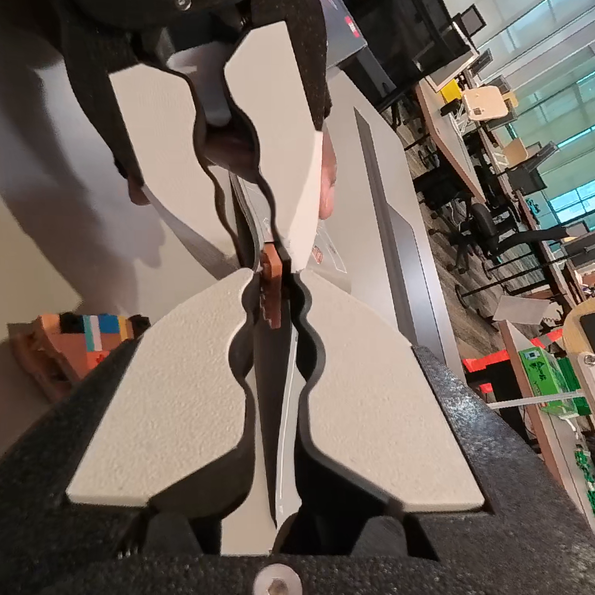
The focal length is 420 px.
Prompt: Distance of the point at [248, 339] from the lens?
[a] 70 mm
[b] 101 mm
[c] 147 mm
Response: b

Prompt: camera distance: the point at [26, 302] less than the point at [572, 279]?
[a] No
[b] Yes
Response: b

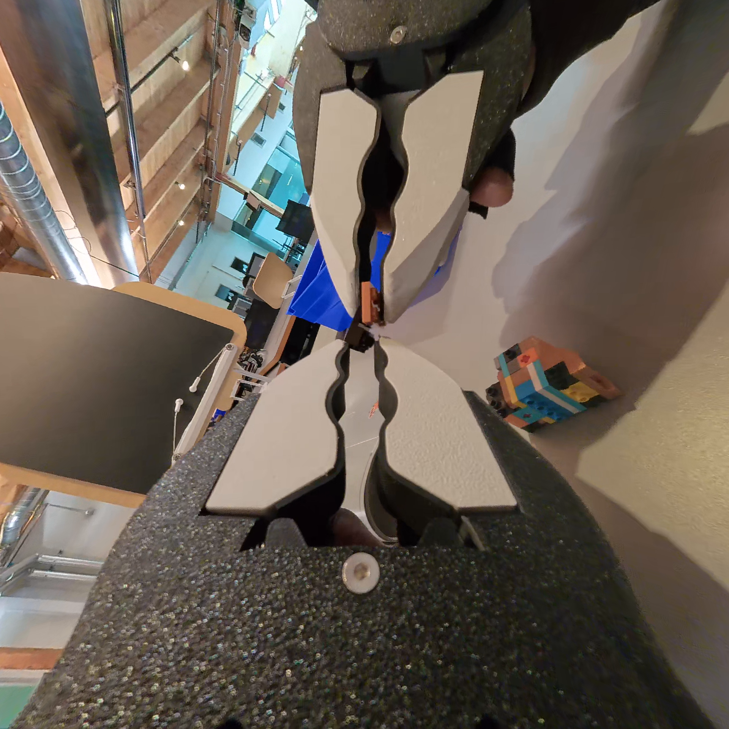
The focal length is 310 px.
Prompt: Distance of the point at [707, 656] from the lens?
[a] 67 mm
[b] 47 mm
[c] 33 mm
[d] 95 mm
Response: d

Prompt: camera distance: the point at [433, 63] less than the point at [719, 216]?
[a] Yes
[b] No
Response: a

